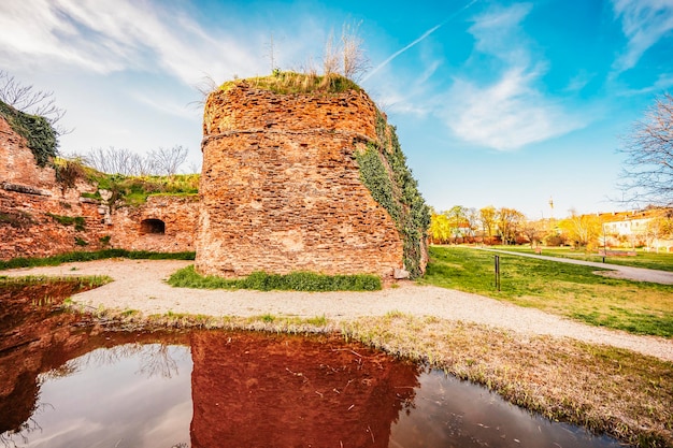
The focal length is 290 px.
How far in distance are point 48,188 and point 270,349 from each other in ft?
60.4

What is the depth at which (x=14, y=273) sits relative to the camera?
12039mm

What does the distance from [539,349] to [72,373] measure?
7577 millimetres

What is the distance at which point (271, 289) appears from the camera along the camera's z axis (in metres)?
9.73

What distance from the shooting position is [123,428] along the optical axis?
3246mm

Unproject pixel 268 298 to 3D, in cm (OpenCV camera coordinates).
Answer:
(-201, 218, 866)

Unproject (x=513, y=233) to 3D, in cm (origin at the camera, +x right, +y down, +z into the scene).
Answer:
(3263, 179, 5428)

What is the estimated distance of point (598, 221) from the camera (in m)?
53.7

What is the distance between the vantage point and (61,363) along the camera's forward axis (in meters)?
4.69

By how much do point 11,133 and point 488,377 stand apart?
22.2 meters

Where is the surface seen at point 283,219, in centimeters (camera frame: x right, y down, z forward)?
(-187, -15, 1035)

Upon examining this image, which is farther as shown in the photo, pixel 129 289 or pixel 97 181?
pixel 97 181

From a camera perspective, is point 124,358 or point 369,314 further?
point 369,314

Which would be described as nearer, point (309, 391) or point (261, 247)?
point (309, 391)

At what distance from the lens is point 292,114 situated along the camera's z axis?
35.0 ft

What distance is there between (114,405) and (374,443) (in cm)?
325

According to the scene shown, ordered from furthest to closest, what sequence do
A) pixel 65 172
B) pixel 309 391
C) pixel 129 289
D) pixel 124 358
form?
pixel 65 172
pixel 129 289
pixel 124 358
pixel 309 391

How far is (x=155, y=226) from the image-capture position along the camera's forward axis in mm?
19266

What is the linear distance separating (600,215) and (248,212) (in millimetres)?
97116

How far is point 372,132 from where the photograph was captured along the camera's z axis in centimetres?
1162

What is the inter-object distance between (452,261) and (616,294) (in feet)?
30.8

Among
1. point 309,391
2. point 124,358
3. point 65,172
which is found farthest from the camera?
point 65,172

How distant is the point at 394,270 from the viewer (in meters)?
10.7
